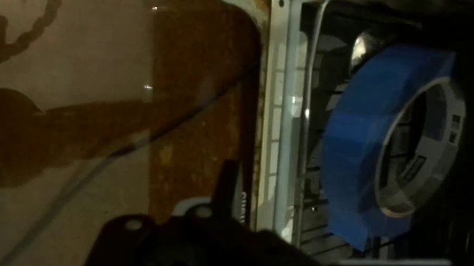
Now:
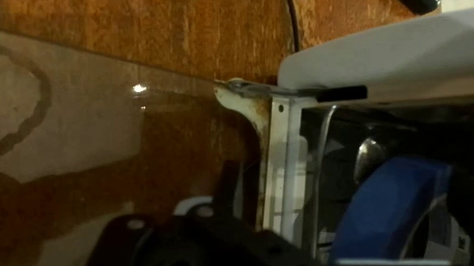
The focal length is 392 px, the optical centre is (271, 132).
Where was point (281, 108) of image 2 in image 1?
[281, 3]
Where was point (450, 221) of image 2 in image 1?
[446, 114]
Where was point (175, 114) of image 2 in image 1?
[184, 8]
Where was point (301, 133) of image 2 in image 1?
[301, 28]
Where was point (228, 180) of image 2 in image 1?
on the gripper
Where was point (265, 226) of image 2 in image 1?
[270, 114]
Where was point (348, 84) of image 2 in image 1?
out of view
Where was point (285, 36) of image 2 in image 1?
out of view
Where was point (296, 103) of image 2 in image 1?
out of view
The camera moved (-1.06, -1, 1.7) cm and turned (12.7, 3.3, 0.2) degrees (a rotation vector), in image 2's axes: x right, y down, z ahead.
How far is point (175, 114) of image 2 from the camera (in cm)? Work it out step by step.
Same point in image 1: (184, 8)
Lens distortion: small
Corrected for the turn = (184, 8) rotated by (-12.7, -3.3, -0.2) degrees = (164, 98)
Parallax in y = 98 - 114 = -16 px
Pixels from centre = 98 - 132 = -34 px
Depth = (focal length × move down - pixels from centre × move ahead) / parallax = (392 × (-1) - (-34) × 1.7) / (-16) = (-392 - (-57.8)) / (-16) = -334.2 / (-16) = 20.9 cm
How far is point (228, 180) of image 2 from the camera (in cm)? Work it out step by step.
Same point in image 1: it moves with the camera, so can't triangulate
Estimated depth ≈ 13.7 cm
